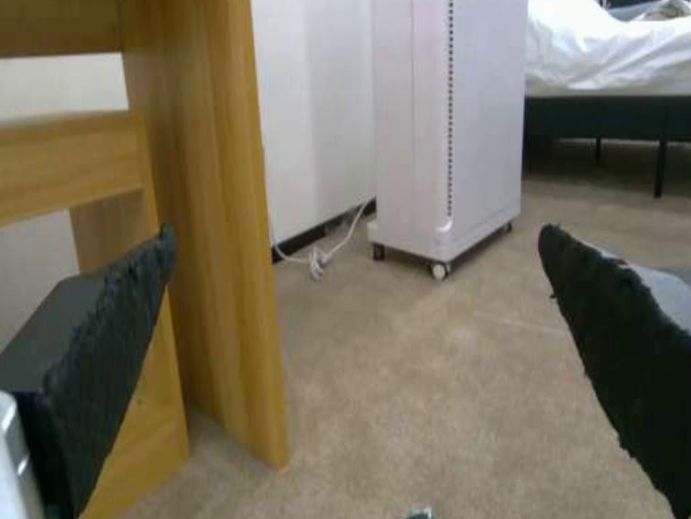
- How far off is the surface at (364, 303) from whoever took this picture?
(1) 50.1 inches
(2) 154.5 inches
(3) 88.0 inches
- 1
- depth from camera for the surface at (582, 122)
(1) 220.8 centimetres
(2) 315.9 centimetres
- 1
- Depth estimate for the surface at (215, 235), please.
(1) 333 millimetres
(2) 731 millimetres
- 2
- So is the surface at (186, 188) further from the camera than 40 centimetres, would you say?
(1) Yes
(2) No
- 1
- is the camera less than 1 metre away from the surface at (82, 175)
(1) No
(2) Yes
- 2
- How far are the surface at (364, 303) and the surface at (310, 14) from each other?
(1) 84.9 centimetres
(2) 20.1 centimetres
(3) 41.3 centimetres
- 1
